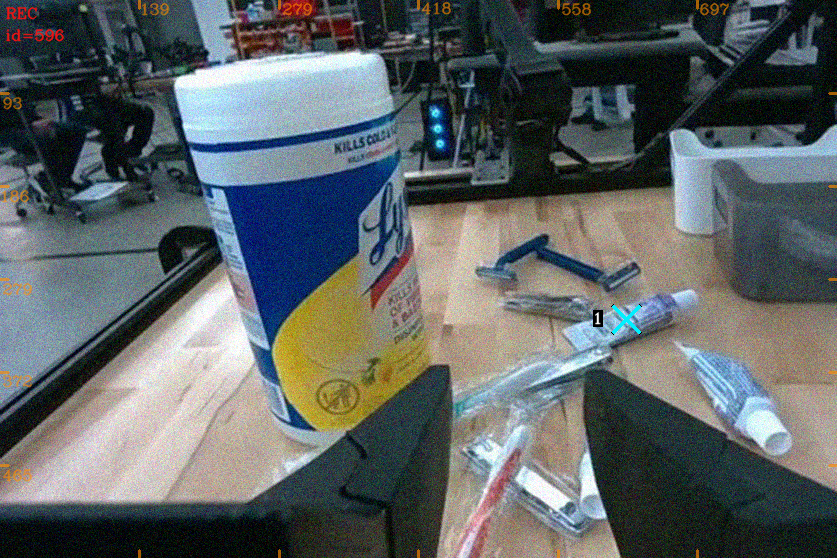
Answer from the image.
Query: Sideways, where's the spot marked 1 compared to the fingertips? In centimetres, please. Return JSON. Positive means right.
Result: {"right_cm": 8.1}
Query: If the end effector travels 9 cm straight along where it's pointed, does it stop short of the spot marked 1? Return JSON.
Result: {"answer": true}
